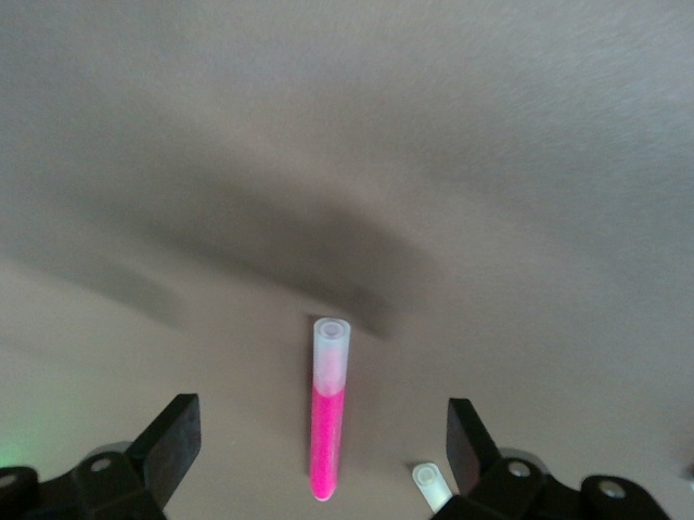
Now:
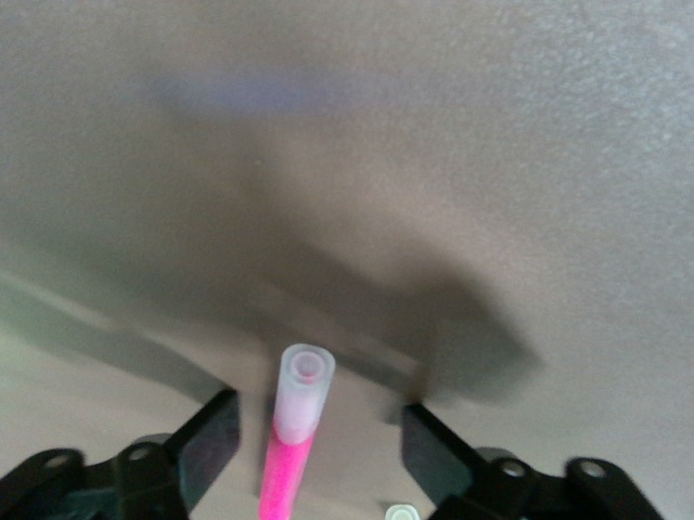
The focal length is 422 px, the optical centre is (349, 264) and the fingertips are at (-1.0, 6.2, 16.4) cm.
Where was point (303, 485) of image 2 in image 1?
[342, 436]
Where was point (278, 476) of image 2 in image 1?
[320, 425]
